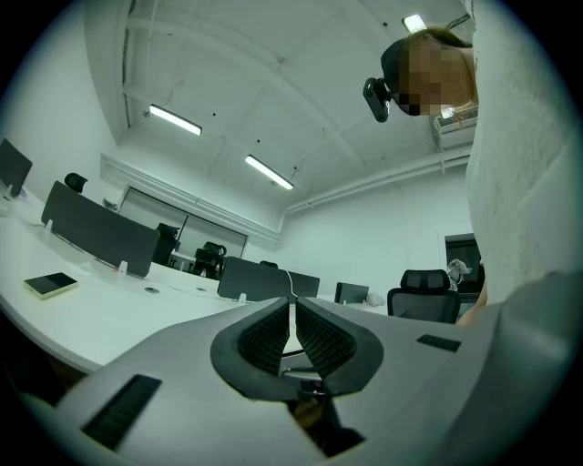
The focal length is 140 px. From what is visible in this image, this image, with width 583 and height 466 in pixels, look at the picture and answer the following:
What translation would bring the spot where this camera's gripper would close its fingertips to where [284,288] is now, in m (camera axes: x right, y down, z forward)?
(-0.052, 0.358, 0.803)

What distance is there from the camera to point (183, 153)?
2772mm

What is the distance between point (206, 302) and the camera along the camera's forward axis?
54.2 centimetres

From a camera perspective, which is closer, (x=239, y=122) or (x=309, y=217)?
(x=239, y=122)

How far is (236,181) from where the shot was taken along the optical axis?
372.7cm

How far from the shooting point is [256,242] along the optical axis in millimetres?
4348

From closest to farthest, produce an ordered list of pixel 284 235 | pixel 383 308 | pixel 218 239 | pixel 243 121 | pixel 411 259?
pixel 383 308 → pixel 411 259 → pixel 243 121 → pixel 218 239 → pixel 284 235

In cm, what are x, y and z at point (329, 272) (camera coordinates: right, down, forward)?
(81.5, 90.2, 278.8)

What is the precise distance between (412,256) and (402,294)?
1470 millimetres

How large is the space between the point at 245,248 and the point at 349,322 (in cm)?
436.7

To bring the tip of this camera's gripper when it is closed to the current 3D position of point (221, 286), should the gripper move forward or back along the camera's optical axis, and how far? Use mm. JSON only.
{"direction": "forward", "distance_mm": 563}

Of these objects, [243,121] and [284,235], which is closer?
[243,121]

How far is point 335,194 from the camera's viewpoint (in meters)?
3.19

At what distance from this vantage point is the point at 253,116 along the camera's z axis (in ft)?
6.91

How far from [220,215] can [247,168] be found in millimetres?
1465

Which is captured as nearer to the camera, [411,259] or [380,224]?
[411,259]

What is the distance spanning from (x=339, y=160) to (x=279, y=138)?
1.37 meters

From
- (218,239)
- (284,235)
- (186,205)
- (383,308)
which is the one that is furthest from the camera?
(284,235)

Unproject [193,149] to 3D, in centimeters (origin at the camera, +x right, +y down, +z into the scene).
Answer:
(-255.9, -212.6, 285.4)

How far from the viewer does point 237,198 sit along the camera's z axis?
12.231 feet

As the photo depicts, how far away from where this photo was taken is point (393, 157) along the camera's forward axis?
2.18 meters

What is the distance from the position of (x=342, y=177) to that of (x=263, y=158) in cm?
198.9

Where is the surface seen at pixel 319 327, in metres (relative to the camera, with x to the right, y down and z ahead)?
(0.018, 0.062, 0.075)

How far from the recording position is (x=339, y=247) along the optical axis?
2845mm

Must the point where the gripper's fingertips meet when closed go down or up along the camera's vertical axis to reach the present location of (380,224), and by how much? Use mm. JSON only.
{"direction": "up", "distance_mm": 165}

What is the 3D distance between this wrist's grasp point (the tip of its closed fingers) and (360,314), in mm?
52

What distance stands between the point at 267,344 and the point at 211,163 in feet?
13.60
